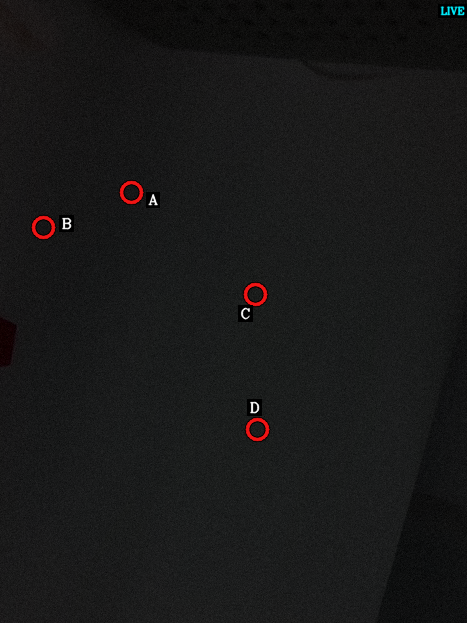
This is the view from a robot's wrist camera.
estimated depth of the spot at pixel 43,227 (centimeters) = 30.4
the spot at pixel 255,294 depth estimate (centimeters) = 44.5
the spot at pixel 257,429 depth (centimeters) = 48.0
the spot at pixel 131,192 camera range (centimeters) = 34.2
